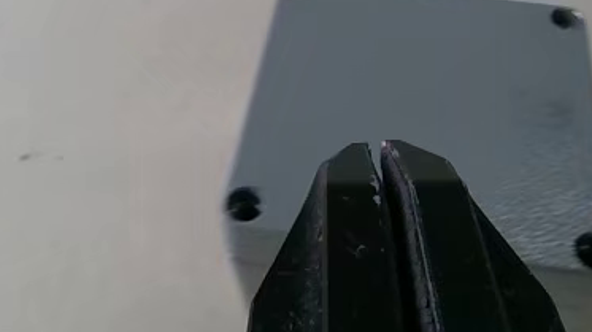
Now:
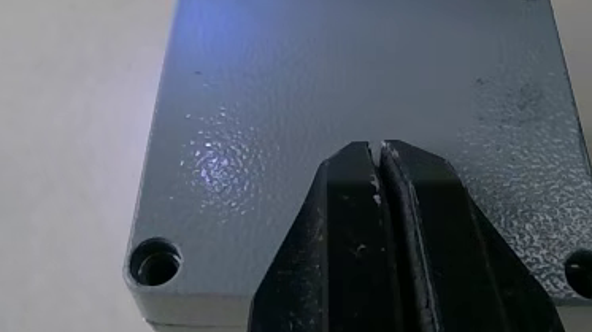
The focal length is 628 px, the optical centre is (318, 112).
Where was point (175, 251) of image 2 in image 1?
[258, 201]
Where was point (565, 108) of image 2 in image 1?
[590, 115]
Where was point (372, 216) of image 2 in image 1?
on the gripper
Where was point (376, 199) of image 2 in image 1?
on the gripper
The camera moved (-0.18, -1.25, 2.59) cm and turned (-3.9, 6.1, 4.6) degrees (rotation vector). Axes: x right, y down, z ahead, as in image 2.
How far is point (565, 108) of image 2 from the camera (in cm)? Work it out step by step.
Same point in image 1: (590, 115)
Lens distortion: small
With the camera's turn undone = (590, 115) rotated by (3.9, -6.1, -4.6) degrees = (512, 54)
Shift in y = 54 - 108 = -54 px
Pixels from centre = 54 - 112 = -58 px
Depth = (focal length × move down - pixels from centre × move ahead) / shift = (628 × (-1.25) - (-58) × 2.59) / (-54) = (-785 - (-150.22)) / (-54) = -634.78 / (-54) = 11.8 cm
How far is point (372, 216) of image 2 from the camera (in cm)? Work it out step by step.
Same point in image 1: it moves with the camera, so can't triangulate
Estimated depth ≈ 7.5 cm
